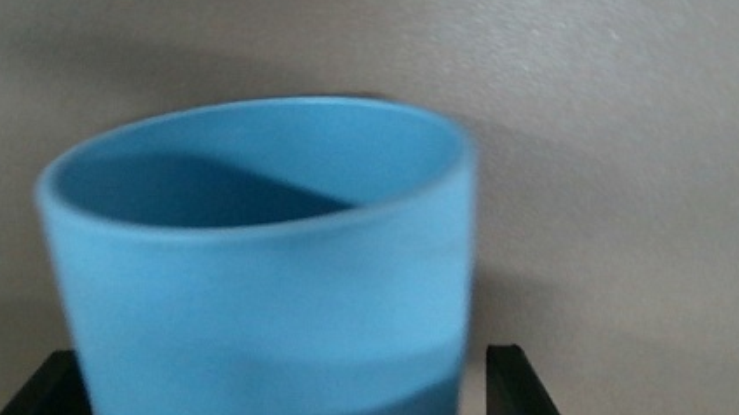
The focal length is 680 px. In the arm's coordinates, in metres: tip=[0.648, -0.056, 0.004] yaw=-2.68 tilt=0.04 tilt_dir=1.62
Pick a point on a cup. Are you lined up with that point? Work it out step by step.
Cup: at (269, 286)
Going straight down, the gripper lands at: (289, 359)
Offset right in the image ≈ 0.001 m
Offset up in the image ≈ 0.043 m
Image right, in the arm's axes = (cos(yaw), sin(yaw)) = (cos(-2.68), sin(-2.68)) = (-0.895, -0.445)
Image up, in the arm's axes = (-sin(yaw), cos(yaw)) = (0.445, -0.895)
Move = offset right × image right + offset up × image up = 0.001 × (-0.895, -0.445) + 0.043 × (0.445, -0.895) = (0.018, -0.039) m
Goal = tip + move = (0.648, -0.056) + (0.018, -0.039) = (0.666, -0.095) m
Length of the move = √(0.018² + (-0.039)²) = 0.043 m
Lined up (within 0.02 m)? 0.043 ≥ 0.02, so no
